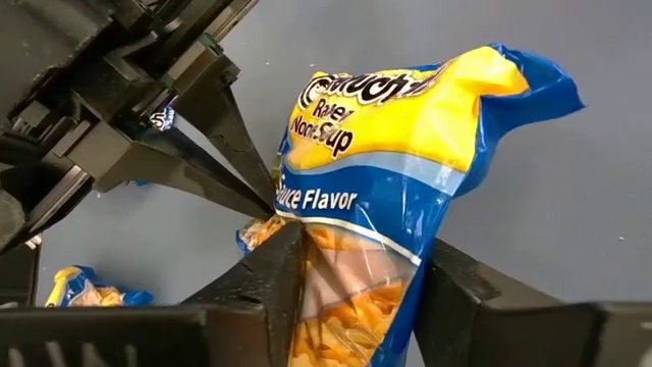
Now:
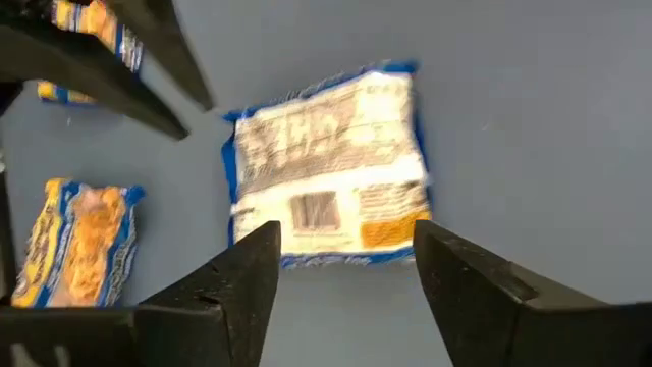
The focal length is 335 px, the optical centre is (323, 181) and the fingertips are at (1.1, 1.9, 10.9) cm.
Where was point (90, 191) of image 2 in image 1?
[93, 290]
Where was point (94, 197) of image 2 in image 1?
[96, 297]
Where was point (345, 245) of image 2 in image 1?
out of view
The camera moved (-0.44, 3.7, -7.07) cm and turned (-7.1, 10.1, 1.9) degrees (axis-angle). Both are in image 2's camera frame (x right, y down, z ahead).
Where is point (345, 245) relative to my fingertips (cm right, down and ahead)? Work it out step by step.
Match in image 1: out of view, so can't triangulate
Estimated depth ~ 17.4 cm
Right of the camera = (x - centre x) * depth / focal length = (345 - 323) * 17.4 / 335 = 1.1 cm
Down from the camera = (y - centre y) * depth / focal length = (245 - 181) * 17.4 / 335 = 3.3 cm
Offset = (right, down, depth) - fingertips = (1.1, 3.3, 17.4) - (1.1, 1.9, 10.9) = (0.0, 1.4, 6.5) cm
Would closing now pinch that exact spot? no
